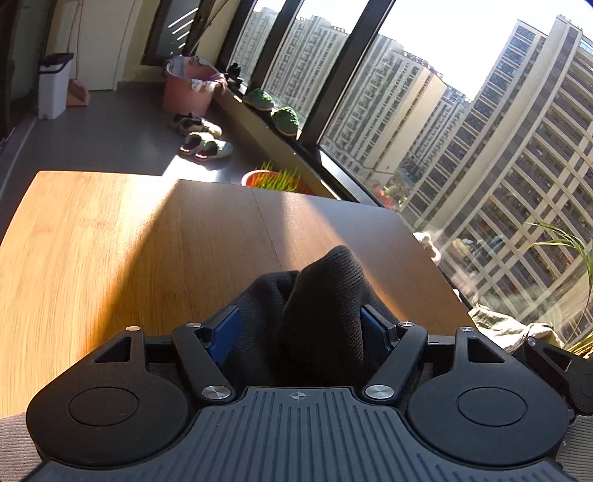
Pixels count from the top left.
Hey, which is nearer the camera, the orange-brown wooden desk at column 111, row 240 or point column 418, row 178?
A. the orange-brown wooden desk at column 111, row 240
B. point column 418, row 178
A
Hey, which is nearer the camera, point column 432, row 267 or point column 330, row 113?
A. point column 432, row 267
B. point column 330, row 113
A
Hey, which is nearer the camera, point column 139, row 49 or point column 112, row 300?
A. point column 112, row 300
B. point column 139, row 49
A
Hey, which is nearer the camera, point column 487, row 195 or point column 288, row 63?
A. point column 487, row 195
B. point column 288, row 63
A
